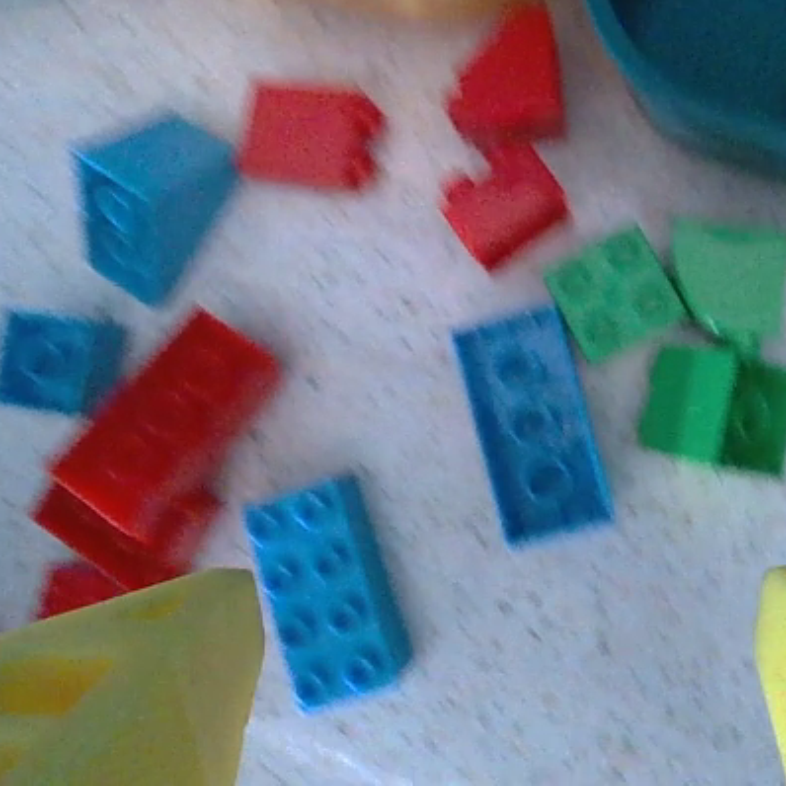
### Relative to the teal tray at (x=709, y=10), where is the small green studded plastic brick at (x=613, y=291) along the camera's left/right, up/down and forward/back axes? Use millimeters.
left 33, down 88, back 19

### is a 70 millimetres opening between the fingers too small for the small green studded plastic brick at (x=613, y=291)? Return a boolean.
False

